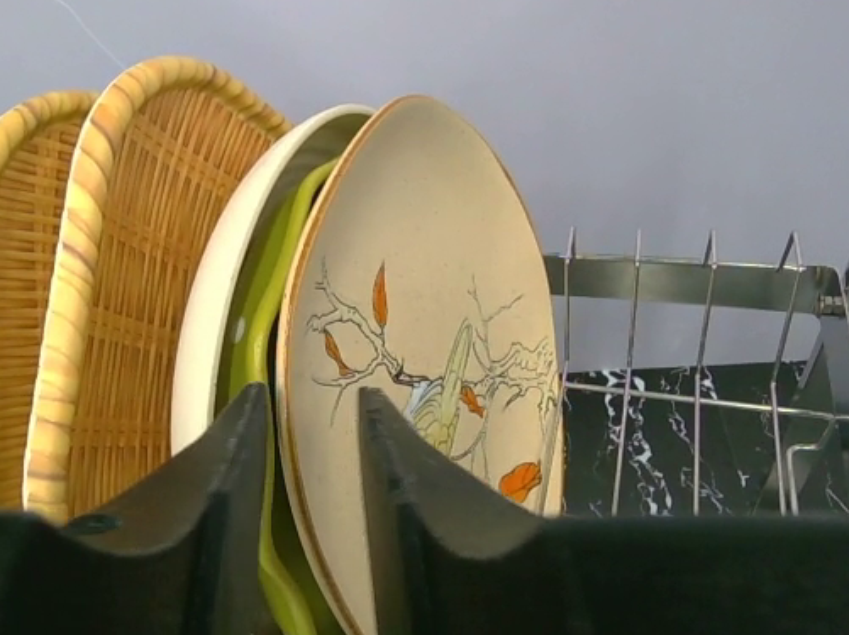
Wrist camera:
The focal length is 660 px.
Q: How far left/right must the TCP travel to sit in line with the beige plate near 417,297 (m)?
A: right: 0.033m
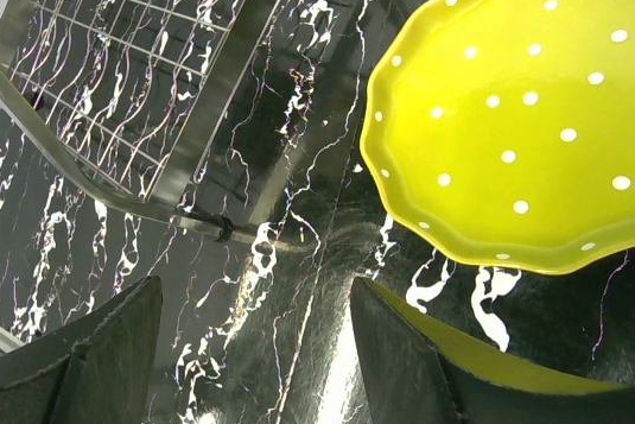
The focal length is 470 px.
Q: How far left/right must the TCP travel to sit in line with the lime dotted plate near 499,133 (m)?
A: right: 0.149m
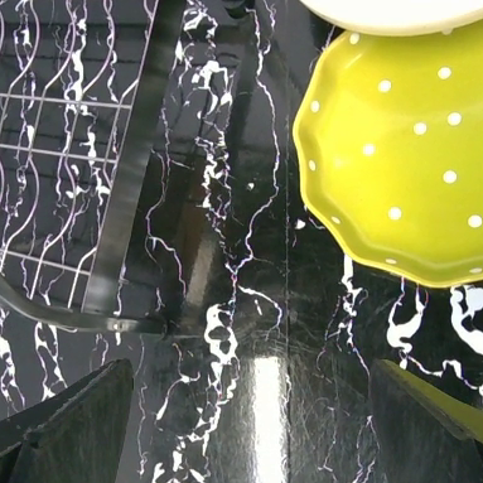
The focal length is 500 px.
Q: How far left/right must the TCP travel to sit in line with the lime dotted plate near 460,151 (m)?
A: right: 0.129m
